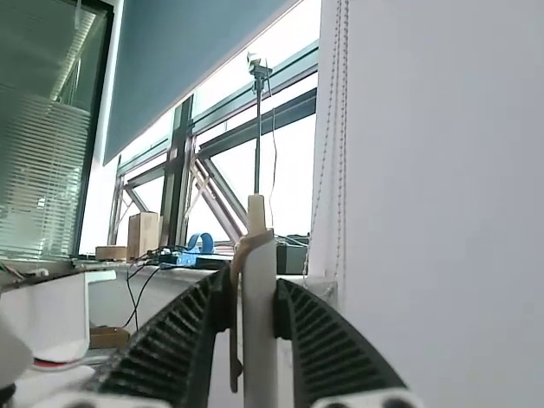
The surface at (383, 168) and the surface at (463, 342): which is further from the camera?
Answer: surface at (383, 168)
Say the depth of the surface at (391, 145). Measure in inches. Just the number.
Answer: 20.7
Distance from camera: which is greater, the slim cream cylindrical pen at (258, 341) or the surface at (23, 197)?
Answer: surface at (23, 197)
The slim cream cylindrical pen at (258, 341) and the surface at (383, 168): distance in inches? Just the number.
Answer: 17.4
